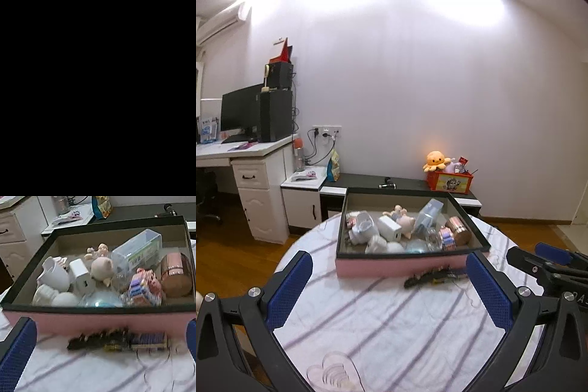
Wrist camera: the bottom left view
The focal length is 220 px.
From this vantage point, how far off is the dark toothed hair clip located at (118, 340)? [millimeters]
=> About 265 mm.
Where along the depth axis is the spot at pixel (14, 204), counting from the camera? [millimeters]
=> About 1169 mm.
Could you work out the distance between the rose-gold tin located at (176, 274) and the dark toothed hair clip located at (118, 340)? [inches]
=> About 4.6 in.
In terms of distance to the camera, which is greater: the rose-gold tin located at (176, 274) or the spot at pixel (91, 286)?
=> The spot at pixel (91, 286).
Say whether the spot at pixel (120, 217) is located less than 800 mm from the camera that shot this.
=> No.
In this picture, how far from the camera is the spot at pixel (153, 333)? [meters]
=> About 0.268 m.
